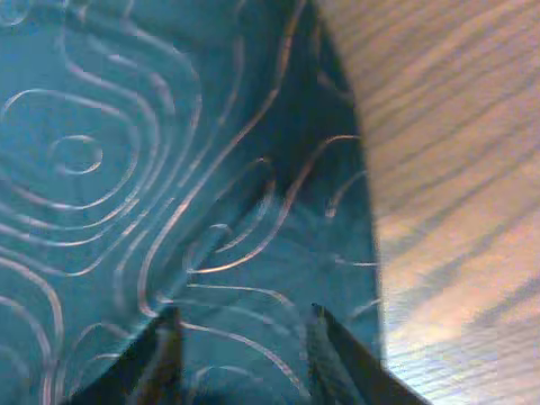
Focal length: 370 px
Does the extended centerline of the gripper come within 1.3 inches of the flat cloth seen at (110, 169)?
no
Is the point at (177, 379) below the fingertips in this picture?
Yes.
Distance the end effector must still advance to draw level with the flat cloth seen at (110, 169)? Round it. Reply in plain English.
The gripper's remaining advance to be level with the flat cloth seen at (110, 169) is 4 inches.
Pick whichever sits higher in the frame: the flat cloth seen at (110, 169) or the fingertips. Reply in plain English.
The flat cloth seen at (110, 169) is higher in the frame.
